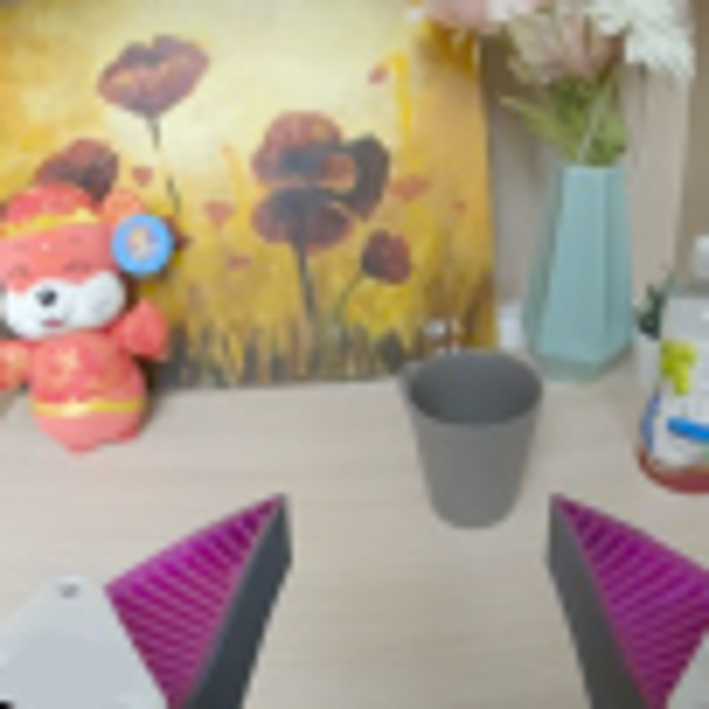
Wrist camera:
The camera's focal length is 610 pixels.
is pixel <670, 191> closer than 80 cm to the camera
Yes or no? Yes
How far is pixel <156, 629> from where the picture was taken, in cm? 10.1 cm
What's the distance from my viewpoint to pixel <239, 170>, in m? 0.505 m
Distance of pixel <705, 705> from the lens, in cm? 6.6 cm
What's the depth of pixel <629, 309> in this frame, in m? 0.493 m
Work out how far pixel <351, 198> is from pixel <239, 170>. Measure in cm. 10.1 cm
